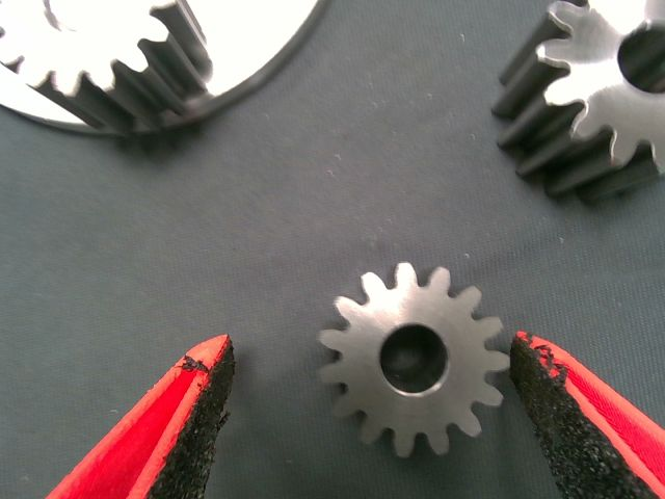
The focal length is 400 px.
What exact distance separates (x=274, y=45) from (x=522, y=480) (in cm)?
13.7

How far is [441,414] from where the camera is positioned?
0.280 ft

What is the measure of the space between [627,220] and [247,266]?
108 millimetres

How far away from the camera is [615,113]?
0.082m

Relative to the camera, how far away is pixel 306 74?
0.116 m

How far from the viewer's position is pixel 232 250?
112 millimetres

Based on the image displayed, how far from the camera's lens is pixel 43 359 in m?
0.112

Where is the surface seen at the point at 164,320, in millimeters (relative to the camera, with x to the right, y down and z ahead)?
(-49, 22, 112)

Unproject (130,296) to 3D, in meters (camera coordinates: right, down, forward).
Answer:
(-0.059, 0.015, 0.112)

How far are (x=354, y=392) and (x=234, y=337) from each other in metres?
0.041

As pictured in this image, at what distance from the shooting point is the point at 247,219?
0.371ft

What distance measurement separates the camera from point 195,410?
0.071m

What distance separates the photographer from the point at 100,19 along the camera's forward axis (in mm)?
84

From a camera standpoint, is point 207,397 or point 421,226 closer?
point 207,397

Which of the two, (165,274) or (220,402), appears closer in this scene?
(220,402)

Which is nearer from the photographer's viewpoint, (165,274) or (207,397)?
(207,397)

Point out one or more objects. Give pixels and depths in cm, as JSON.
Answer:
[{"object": "smaller gear", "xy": [415, 360], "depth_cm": 10.8}]

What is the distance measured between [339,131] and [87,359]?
96 mm
